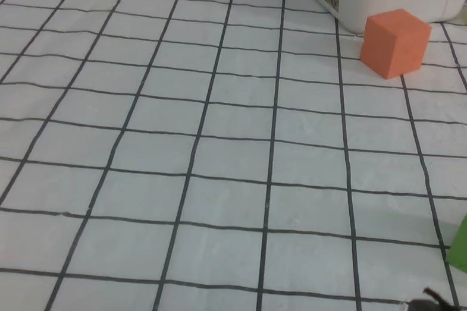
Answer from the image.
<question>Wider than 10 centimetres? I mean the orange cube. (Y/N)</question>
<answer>N</answer>
